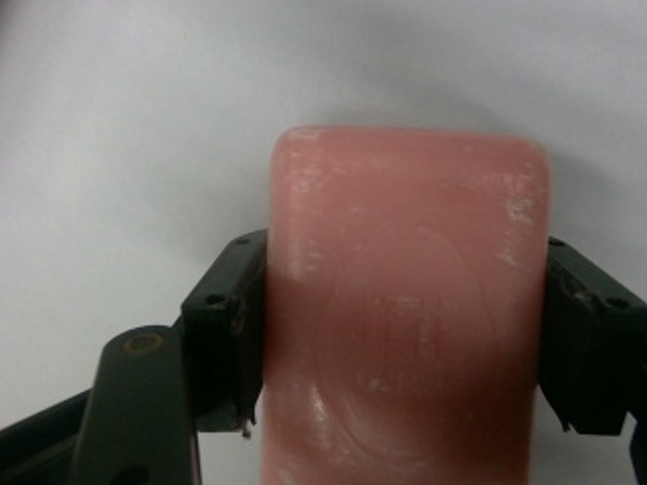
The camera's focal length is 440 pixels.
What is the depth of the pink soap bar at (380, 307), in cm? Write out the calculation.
Real size ≈ 4.5 cm
Edges: (268, 304), (539, 313)
Size in pixels = √((539 − 268)² + (313 − 304)²) = 271 px
Depth = focal length × real size / size in pixels = 440 × 4.5 / 271 = 7.3 cm
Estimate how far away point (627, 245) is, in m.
0.118
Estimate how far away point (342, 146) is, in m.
0.072
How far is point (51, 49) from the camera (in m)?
0.115
